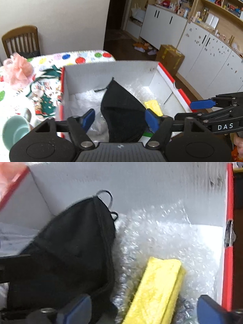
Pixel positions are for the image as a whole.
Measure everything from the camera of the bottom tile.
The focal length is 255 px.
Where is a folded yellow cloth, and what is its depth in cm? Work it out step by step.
Position in the image: (156, 300)
Endpoints: (134, 294), (176, 305)
Span in pixels = sqrt((176 - 134)**2 + (305 - 294)**2) = 43 px
Real span ~ 4.1 cm
Depth = focal length * real span / span in pixels = 255 * 4.1 / 43 = 24.3 cm
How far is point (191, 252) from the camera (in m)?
0.32
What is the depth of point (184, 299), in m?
0.27
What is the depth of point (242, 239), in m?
1.20
